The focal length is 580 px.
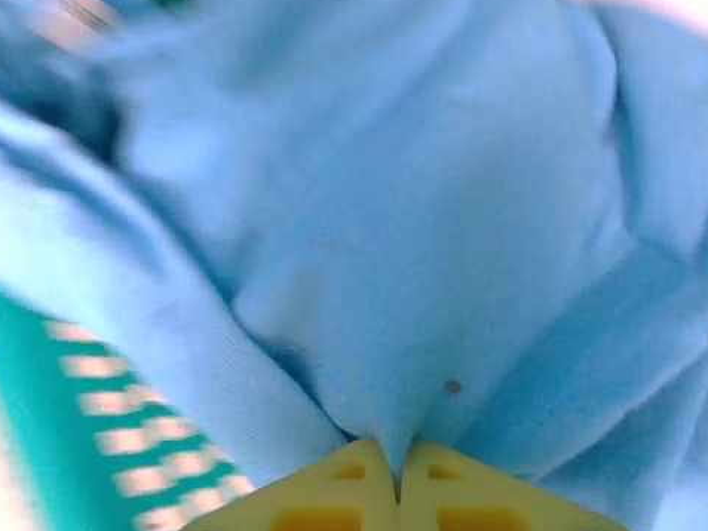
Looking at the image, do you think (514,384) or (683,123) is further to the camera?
(683,123)

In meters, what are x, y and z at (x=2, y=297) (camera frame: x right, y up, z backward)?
(-0.081, -0.007, -0.139)

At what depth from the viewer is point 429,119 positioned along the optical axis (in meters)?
0.120

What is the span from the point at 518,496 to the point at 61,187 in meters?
0.104

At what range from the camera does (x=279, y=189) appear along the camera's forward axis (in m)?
0.117

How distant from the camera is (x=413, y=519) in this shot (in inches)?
2.60

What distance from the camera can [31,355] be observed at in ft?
0.445

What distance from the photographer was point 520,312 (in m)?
0.115

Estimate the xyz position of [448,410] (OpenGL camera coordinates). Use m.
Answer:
(0.017, -0.025, -0.101)

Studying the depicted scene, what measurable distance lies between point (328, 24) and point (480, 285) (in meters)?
0.066

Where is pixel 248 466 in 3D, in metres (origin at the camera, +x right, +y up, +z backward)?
(-0.018, -0.035, -0.103)

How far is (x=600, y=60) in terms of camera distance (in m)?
0.137

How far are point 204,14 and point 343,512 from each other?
0.110m

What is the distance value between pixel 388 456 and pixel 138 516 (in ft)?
0.243

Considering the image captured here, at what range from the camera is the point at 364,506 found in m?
0.070

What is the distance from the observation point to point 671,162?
13.6 cm

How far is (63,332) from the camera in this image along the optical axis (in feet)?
0.461

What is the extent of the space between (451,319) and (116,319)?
0.064m

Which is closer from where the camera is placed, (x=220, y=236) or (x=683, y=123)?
(x=220, y=236)

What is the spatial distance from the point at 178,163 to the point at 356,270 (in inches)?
1.72

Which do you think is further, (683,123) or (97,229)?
(683,123)
